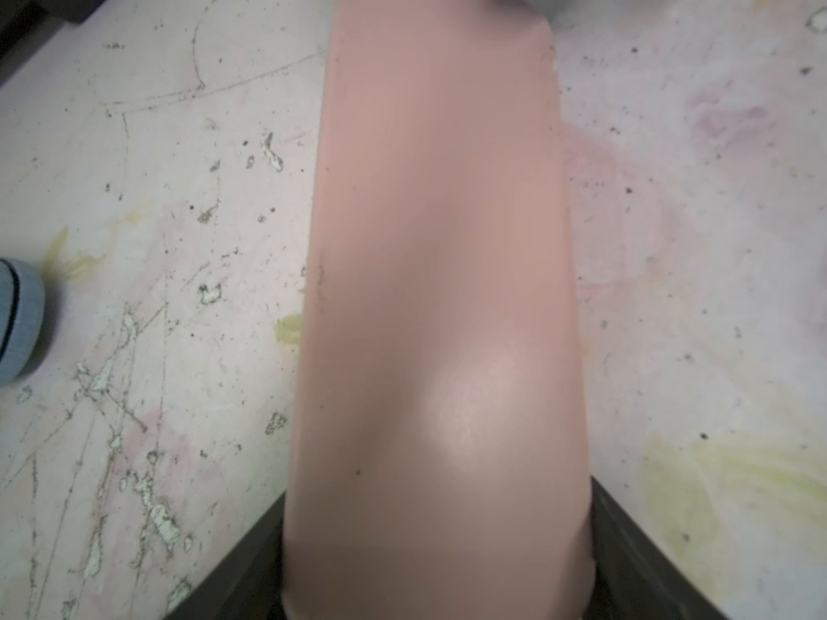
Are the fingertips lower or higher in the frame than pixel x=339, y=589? The fingertips are higher in the frame.
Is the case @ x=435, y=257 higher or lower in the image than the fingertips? In the image, the case @ x=435, y=257 appears higher than the fingertips.
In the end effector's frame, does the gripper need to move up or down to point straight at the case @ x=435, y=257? Move up.
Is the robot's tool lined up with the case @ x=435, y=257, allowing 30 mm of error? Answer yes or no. No
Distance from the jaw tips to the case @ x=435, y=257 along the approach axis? Looks like 2.4 cm.
